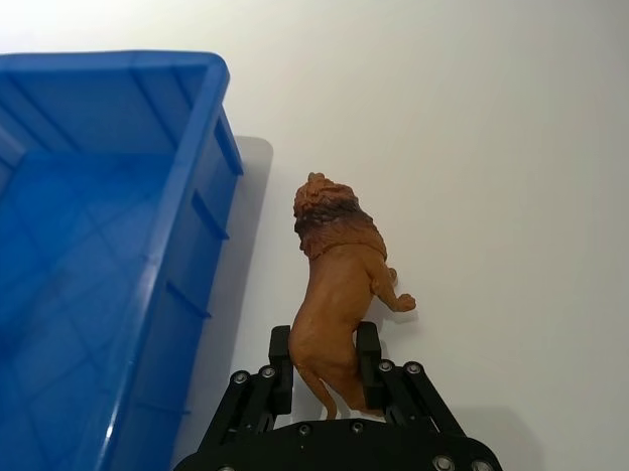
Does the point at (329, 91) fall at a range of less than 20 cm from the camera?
Nope.
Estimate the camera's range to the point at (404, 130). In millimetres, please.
Roughly 266 mm.
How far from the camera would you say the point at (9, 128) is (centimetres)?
That's 26.2 cm.
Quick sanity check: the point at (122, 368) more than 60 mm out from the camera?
Yep.
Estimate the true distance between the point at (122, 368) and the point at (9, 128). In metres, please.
My estimate is 0.220 m.
